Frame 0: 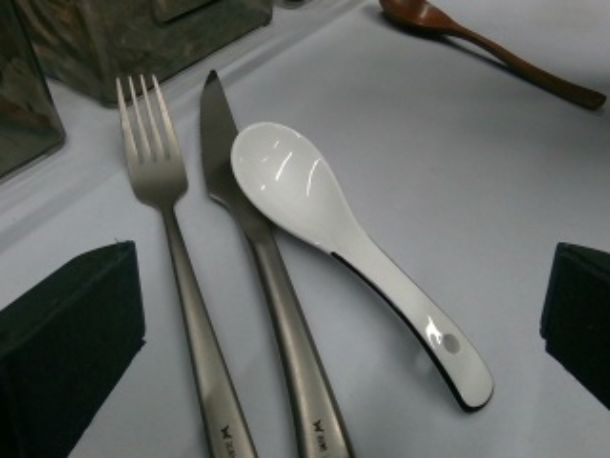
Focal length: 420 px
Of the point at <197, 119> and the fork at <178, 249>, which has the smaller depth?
fork at <178, 249>

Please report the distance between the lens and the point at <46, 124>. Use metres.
0.179

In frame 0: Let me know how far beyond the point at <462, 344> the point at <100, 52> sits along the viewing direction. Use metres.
0.056

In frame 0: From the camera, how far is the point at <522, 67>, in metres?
0.281

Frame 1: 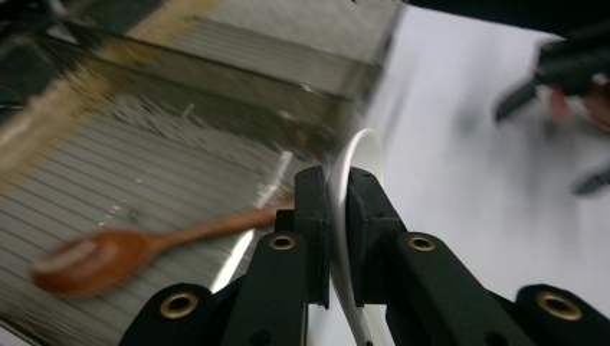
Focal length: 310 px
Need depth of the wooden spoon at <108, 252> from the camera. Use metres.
0.203

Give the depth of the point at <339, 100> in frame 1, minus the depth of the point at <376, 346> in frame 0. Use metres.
0.060

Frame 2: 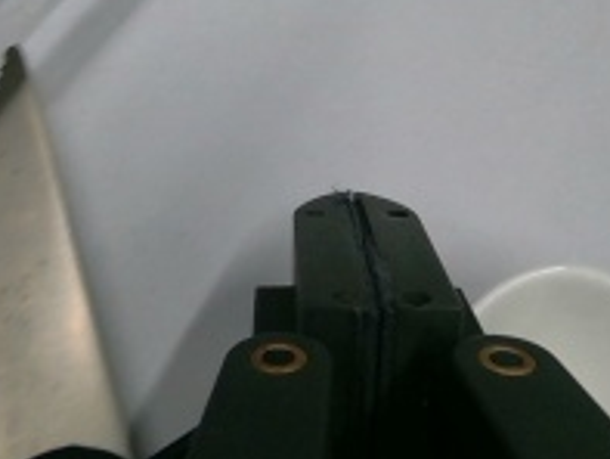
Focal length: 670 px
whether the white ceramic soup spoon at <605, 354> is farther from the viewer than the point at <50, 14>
No.

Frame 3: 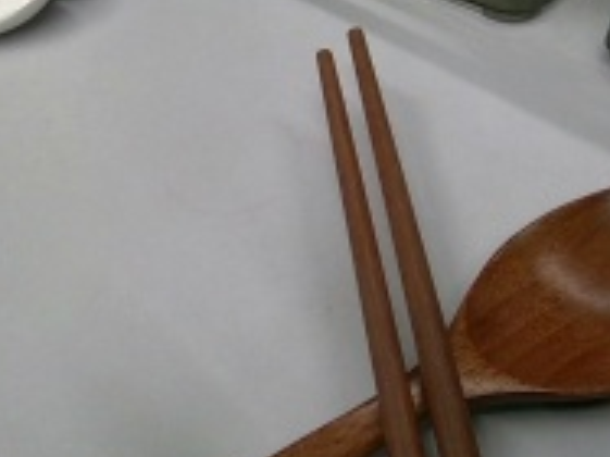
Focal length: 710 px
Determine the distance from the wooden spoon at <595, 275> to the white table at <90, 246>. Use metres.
0.120

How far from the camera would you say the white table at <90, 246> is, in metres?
0.183

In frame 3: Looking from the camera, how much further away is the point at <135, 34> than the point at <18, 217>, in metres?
0.054

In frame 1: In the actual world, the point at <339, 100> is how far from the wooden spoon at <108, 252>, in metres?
0.182

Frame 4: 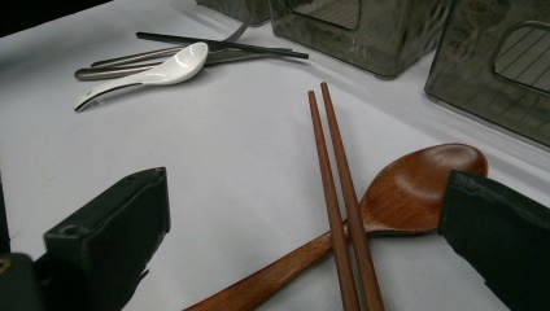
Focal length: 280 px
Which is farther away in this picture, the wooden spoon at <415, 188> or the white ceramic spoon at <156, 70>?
white ceramic spoon

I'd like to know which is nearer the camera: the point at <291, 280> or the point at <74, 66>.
point at <291, 280>

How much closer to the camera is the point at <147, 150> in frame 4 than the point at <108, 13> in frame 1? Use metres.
0.085

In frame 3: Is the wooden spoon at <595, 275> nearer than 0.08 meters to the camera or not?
No.

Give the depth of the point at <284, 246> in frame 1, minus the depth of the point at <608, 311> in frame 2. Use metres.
-0.036

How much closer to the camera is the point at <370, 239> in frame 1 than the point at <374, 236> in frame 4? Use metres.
0.065

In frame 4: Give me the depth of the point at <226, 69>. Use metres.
0.270

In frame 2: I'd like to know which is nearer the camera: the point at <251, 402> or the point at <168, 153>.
point at <251, 402>

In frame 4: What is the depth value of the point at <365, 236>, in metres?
0.126

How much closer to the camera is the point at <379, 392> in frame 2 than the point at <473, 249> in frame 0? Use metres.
0.102

